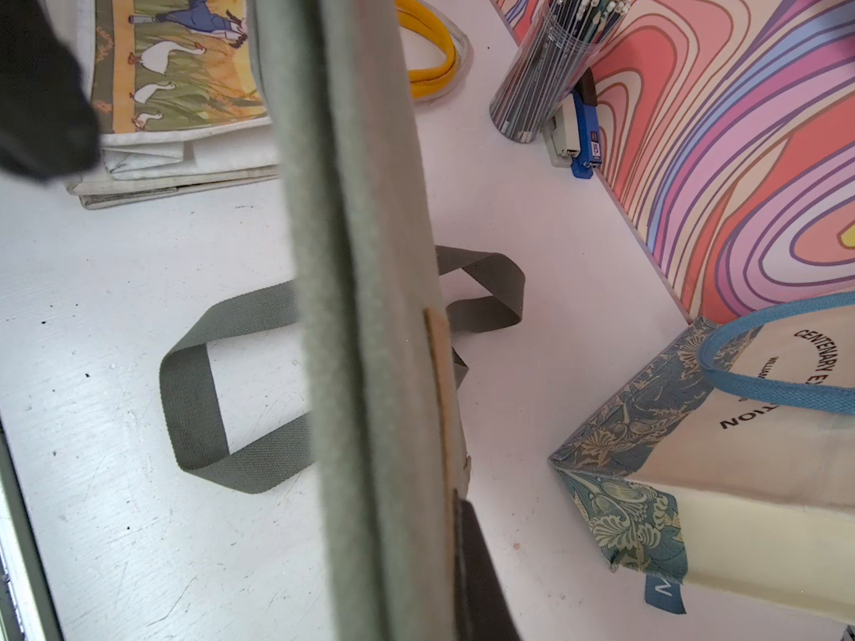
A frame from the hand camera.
[request] distance from fingertips to the printed cloth tote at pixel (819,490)? Use a full sentence.
[reply] The printed cloth tote sits 260 mm from the gripper's fingertips.
